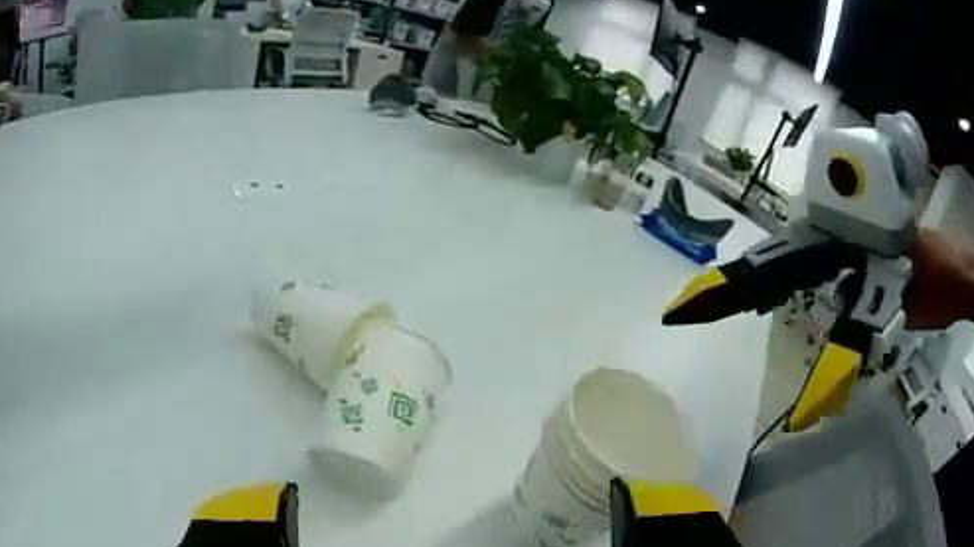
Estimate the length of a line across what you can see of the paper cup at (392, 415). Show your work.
True span ≈ 5.8 cm
Opposite edges: (332, 386), (427, 432)
Span in the image = sqrt((427 - 332)^2 + (432 - 386)^2) = 106 px
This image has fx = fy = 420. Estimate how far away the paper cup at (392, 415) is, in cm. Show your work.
Depth = focal length * true span / span in the image = 420 * 5.8 / 106 = 23.0 cm
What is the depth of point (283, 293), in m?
0.265
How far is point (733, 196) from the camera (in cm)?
292.7
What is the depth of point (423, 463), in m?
0.252
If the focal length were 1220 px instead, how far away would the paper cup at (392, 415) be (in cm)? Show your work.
Depth = focal length * true span / span in the image = 1220 * 5.8 / 106 = 66.8 cm
